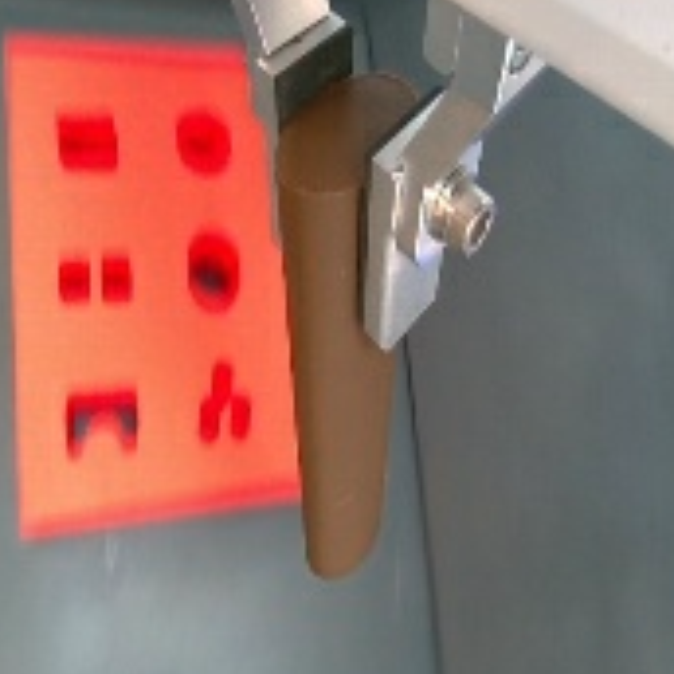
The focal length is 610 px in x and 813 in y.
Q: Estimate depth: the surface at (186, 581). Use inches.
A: 16.1 in
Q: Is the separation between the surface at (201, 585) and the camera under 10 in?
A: no
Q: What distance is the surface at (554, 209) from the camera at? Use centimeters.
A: 44.2 cm
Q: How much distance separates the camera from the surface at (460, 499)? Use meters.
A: 0.455 m
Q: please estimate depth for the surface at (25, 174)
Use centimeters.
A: 37.4 cm
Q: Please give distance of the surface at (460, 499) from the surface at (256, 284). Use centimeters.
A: 19.3 cm
